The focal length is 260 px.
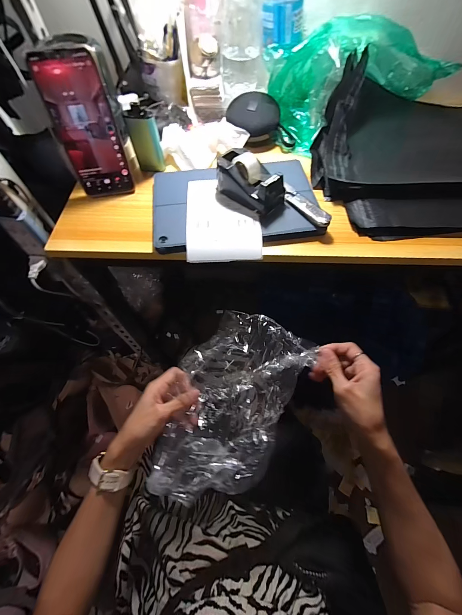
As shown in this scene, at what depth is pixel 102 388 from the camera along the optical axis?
2.730ft

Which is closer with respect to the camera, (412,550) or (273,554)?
(412,550)

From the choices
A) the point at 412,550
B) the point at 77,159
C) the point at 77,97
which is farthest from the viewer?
the point at 77,159

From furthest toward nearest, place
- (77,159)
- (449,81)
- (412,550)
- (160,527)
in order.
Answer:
1. (449,81)
2. (160,527)
3. (77,159)
4. (412,550)

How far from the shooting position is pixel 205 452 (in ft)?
1.126

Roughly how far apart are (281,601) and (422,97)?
84.9 cm

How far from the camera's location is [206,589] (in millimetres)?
340

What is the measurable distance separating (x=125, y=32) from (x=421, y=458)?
1.255 m

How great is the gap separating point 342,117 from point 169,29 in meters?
0.293

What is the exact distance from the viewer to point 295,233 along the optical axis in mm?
359

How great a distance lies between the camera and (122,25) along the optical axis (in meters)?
0.383

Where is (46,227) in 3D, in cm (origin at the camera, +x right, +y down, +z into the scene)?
(-29.0, -12.5, 41.0)

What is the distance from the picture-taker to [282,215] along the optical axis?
1.218ft

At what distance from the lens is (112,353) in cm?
90.9

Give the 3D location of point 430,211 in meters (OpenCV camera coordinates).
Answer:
(0.299, -0.144, 0.390)

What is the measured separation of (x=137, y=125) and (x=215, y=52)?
0.203 m

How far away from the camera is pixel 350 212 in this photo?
38.4cm

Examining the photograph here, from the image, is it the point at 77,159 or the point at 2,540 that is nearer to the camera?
the point at 77,159

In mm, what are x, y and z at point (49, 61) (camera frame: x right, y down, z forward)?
(-210, -285, 303)

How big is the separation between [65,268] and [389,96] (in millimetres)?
668

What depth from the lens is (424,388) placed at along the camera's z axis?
81.3cm

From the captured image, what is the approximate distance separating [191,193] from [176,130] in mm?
135

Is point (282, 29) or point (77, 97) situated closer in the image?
point (77, 97)
